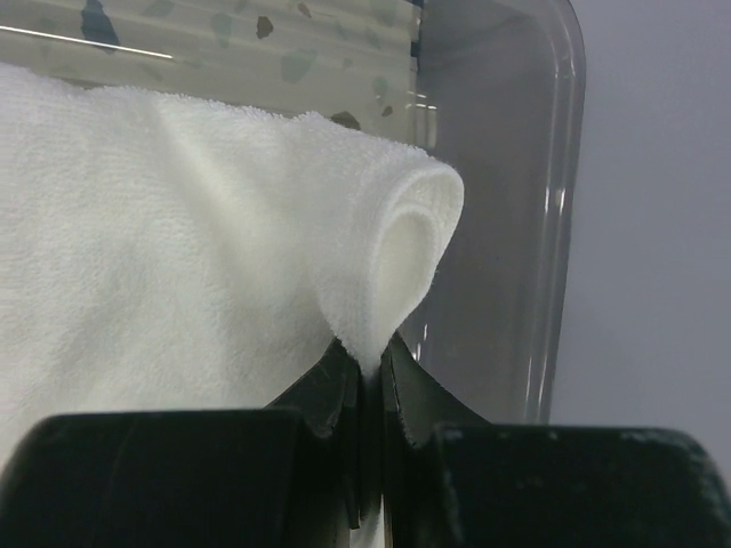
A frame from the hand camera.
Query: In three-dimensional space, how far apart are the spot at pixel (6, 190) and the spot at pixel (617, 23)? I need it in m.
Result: 0.251 m
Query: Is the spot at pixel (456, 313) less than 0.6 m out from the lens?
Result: Yes
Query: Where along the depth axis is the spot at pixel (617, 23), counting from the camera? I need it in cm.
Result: 20.8 cm
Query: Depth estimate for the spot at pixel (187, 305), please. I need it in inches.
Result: 5.6 in
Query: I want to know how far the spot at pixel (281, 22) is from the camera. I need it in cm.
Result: 22.9 cm
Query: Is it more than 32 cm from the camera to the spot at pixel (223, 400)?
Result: No
